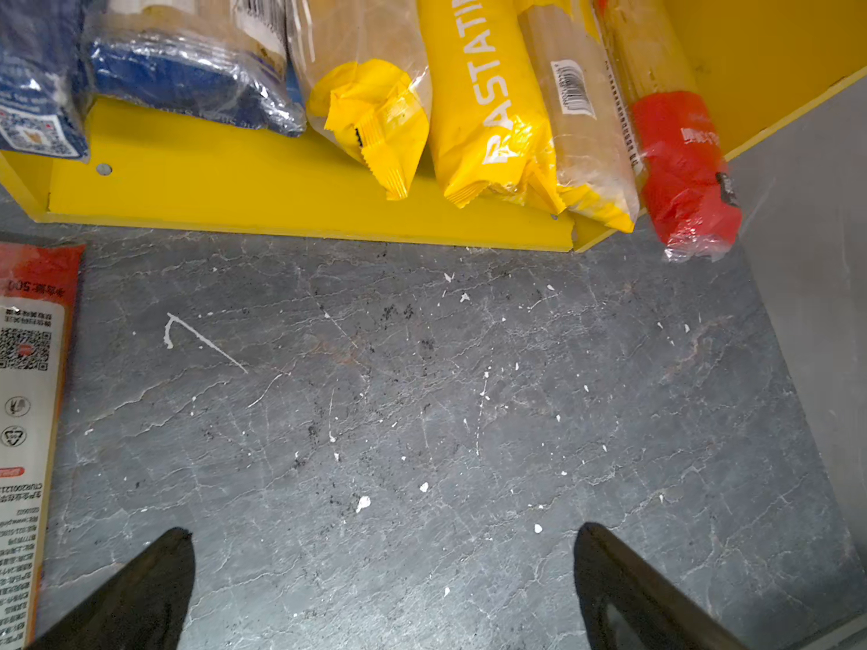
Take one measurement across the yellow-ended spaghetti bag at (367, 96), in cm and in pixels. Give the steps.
Physical size ≈ 5.8 cm
Opposite edges: (306, 104), (432, 88)
Size in pixels = √((432 − 306)² + (104 − 88)²) = 127 px
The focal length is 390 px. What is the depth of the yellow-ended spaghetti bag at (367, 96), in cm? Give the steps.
Depth = focal length × physical size ÷ size in pixels = 390 × 5.8 ÷ 127 = 17.8 cm
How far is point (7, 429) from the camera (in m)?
0.216
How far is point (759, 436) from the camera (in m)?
0.476
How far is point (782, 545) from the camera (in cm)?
43.7
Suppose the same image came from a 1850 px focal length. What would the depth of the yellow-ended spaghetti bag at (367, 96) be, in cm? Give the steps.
Depth = focal length × physical size ÷ size in pixels = 1850 × 5.8 ÷ 127 = 84.5 cm
